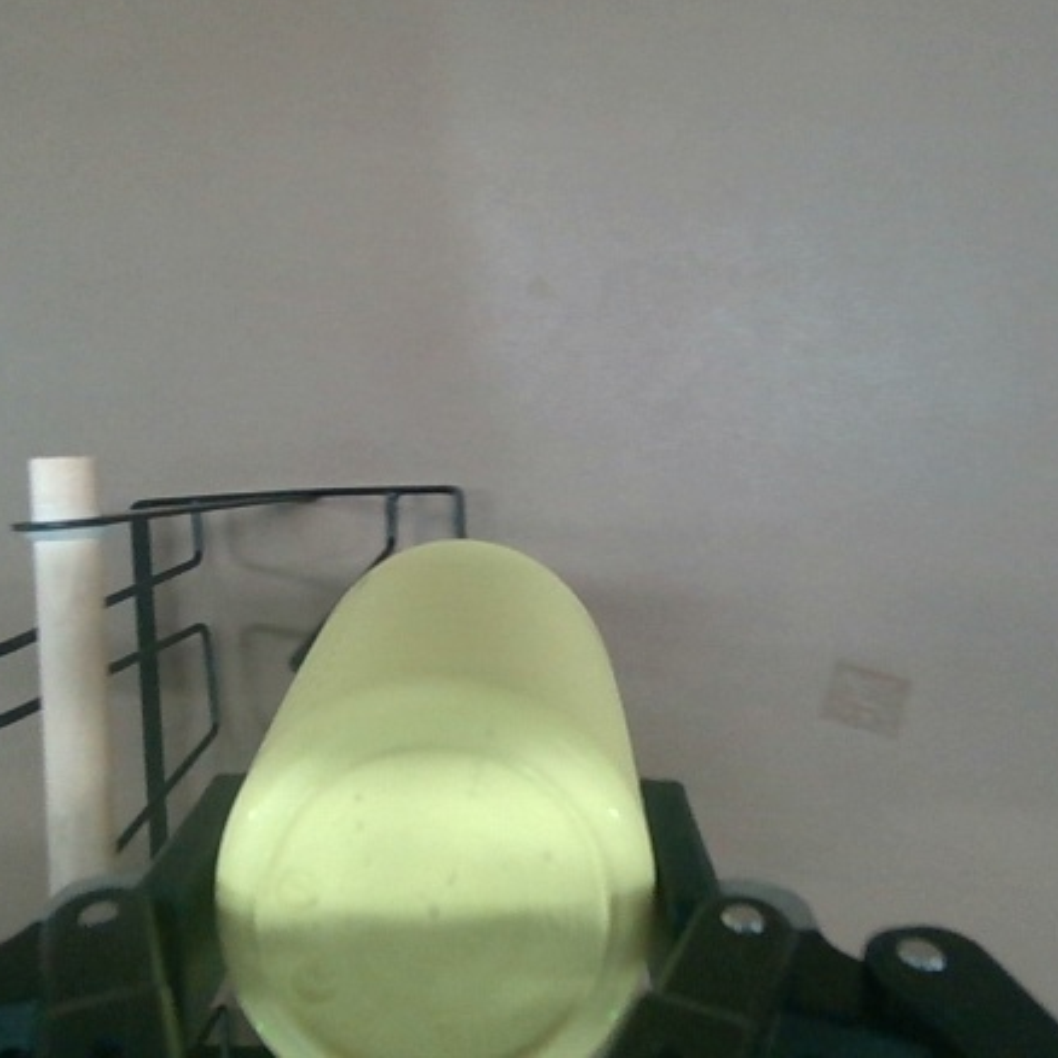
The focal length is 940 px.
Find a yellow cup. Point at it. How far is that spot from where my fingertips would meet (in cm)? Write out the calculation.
Where the fingertips would meet: at (454, 822), depth ≈ 16.4 cm
Yellow cup: at (438, 875), depth ≈ 12.0 cm
Ahead = object depth − fingertip depth = 12.0 − 16.4 = -4.4 cm
Right of the fingertips ≈ 0.1 cm
Down from the fingertips ≈ -0.9 cm
Straight-line distance = √(ahead² + right² + down²) = √((-4.4)² + 0.1² + (-0.9)²) = 4.5 cm
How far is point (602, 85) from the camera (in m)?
0.363
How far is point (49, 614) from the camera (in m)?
0.194
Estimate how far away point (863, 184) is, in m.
0.354
